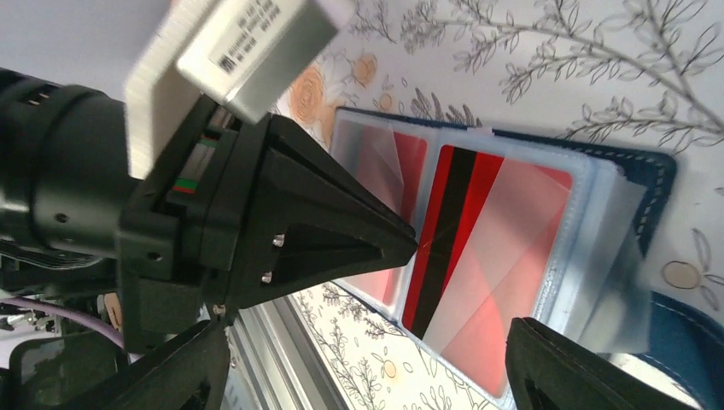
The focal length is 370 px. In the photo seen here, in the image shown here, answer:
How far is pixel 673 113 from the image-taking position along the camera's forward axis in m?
0.106

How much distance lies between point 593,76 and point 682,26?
24 mm

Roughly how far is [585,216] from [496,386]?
7.0 cm

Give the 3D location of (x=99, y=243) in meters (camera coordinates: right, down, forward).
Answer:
(-0.086, 0.012, 0.119)

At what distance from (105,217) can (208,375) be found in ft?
0.210

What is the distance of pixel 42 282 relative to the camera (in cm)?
26.5

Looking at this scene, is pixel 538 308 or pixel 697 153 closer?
pixel 697 153

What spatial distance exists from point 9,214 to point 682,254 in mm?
199

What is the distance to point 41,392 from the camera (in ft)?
6.250

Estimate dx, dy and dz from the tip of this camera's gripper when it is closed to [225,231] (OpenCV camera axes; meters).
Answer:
(-0.038, -0.028, 0.002)

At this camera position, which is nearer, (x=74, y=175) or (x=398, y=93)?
(x=74, y=175)

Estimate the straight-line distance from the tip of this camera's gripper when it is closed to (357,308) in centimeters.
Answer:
12.1

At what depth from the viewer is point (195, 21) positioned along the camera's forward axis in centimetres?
8.2

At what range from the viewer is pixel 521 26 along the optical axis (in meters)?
0.137

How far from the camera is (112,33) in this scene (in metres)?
0.480

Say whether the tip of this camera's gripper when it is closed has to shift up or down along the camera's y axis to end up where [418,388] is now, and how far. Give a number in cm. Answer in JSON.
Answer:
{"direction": "down", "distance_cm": 5.5}

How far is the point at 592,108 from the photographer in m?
0.121

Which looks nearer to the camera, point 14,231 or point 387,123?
point 14,231

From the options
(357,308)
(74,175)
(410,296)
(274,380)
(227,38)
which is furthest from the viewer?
(274,380)

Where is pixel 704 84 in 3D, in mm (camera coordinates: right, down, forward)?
(95, -34, 101)

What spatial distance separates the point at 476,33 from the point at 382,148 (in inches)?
2.50

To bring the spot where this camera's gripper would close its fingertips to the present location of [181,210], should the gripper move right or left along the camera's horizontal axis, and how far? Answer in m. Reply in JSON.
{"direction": "left", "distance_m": 0.050}

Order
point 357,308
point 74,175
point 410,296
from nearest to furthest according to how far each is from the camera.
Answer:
point 74,175
point 410,296
point 357,308

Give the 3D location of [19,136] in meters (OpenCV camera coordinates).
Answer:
(-0.101, -0.021, 0.107)

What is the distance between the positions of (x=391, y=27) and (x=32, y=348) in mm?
2754

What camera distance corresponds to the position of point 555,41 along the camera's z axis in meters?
0.129

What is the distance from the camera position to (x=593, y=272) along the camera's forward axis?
4.43 inches
